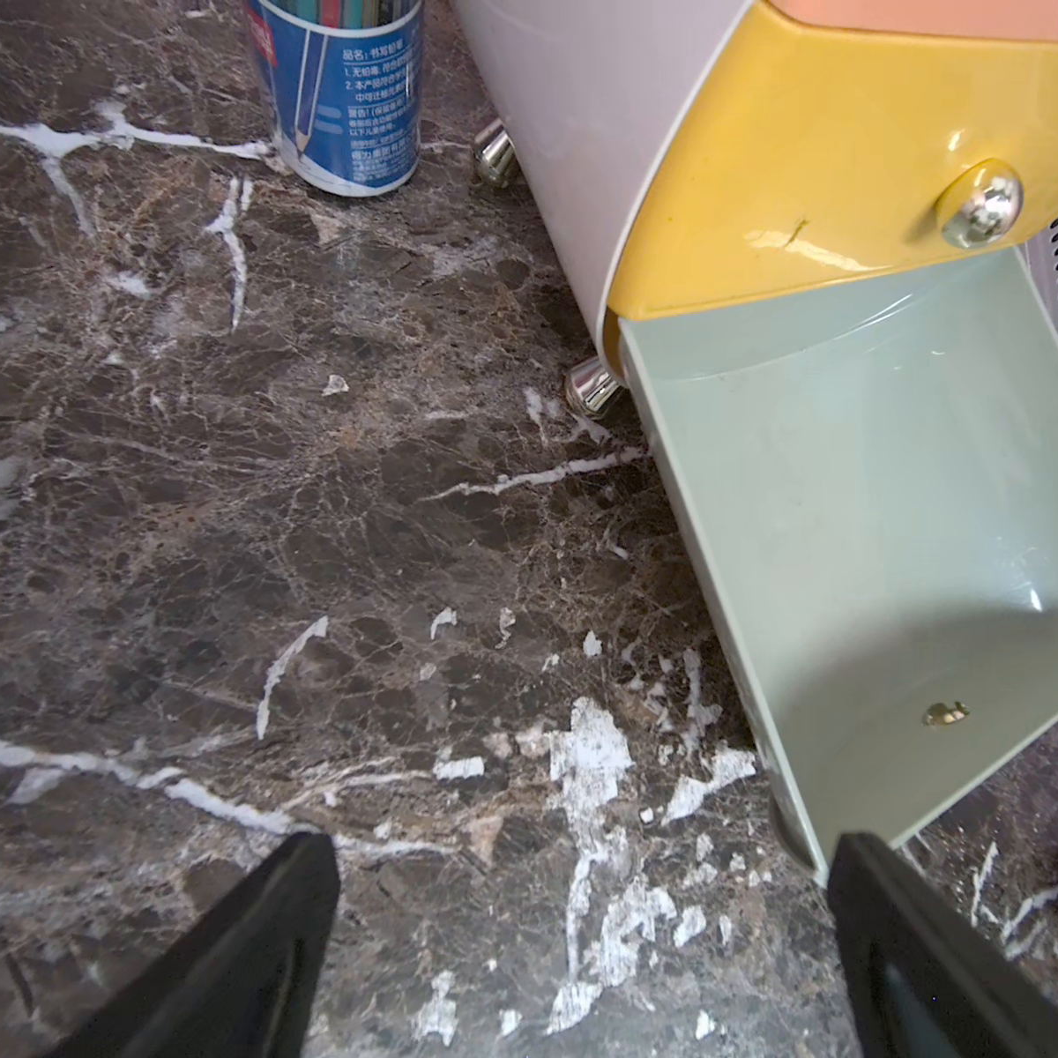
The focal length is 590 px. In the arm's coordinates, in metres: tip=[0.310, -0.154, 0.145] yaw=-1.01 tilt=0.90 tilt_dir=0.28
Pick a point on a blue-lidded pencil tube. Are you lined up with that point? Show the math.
Blue-lidded pencil tube: pixel (339, 78)
Going straight down, the gripper lands at: (462, 821)
Offset right in the image ≈ -0.071 m
Offset up in the image ≈ 0.240 m
Image right, in the arm's axes = (cos(yaw), sin(yaw)) = (cos(-1.01), sin(-1.01)) = (0.532, -0.847)
Image up, in the arm's axes = (-sin(yaw), cos(yaw)) = (0.847, 0.532)
Move = offset right × image right + offset up × image up = -0.071 × (0.532, -0.847) + 0.240 × (0.847, 0.532) = (0.166, 0.188) m
New position = tip + move = (0.310, -0.154) + (0.166, 0.188) = (0.476, 0.034) m
Length of the move = √(0.166² + 0.188²) = 0.251 m
Lined up (within 0.02 m)? 0.251 ≥ 0.02, so no
